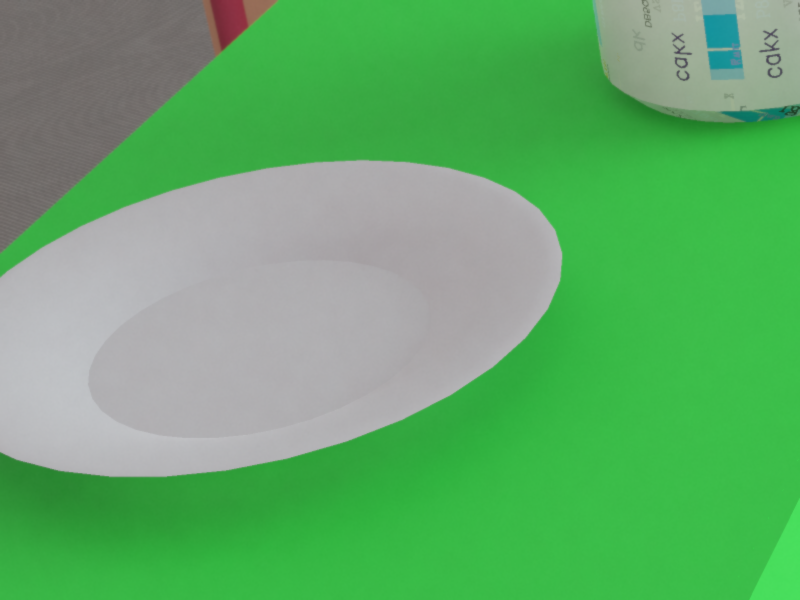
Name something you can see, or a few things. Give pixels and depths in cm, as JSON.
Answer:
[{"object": "plate", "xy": [265, 315], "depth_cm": 57.3}]

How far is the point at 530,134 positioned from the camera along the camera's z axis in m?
0.645

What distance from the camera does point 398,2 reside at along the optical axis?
745mm

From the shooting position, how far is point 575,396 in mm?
524

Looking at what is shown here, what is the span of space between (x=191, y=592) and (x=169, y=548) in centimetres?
1.8

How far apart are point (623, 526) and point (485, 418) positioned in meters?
0.055

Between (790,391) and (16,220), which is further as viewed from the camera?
(16,220)

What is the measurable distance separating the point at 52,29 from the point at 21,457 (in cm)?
400.7

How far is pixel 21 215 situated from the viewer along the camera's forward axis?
3758 millimetres

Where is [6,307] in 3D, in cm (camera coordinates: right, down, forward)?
(-9.2, 0.2, 57.9)

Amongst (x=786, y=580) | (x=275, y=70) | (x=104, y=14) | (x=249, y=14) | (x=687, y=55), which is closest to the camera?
(x=786, y=580)

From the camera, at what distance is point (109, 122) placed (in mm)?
4019

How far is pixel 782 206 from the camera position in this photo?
0.584 meters

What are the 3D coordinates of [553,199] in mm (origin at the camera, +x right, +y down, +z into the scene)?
(38, -25, 609)

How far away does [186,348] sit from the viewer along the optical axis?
56.6 cm

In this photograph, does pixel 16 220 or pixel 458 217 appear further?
pixel 16 220

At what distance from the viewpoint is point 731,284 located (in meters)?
0.555

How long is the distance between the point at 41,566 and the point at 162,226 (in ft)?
0.415
